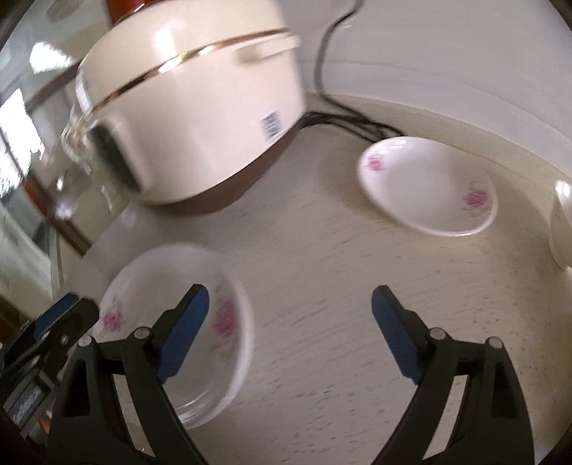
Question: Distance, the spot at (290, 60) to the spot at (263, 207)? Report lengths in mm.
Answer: Approx. 177 mm

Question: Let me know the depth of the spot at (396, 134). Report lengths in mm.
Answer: Approx. 286 mm

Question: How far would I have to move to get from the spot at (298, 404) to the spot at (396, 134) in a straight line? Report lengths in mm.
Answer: Approx. 344 mm

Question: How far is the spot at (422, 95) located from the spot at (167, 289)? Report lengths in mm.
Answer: Approx. 396 mm

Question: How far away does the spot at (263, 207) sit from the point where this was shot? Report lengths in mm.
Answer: Approx. 235 mm

